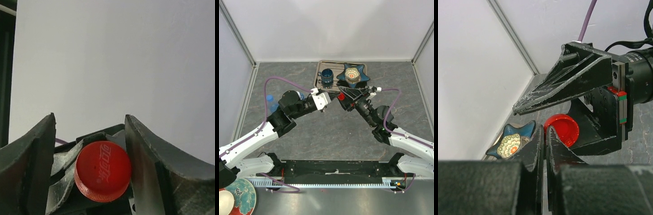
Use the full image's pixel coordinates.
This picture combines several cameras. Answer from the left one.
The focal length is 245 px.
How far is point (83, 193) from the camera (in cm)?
12.4
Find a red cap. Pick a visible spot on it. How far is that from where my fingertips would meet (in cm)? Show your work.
Where the fingertips would meet: pixel (91, 117), depth ≈ 14.9 cm
Red cap: pixel (102, 170), depth ≈ 12.0 cm
Ahead = object depth − fingertip depth = 12.0 − 14.9 = -2.9 cm
Right of the fingertips ≈ 0.6 cm
Down from the fingertips ≈ 2.2 cm
Total distance = √(ahead² + right² + down²) = √((-2.9)² + 0.6² + 2.2²) = 3.7 cm
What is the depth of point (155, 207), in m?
0.074
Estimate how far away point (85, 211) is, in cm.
20.2
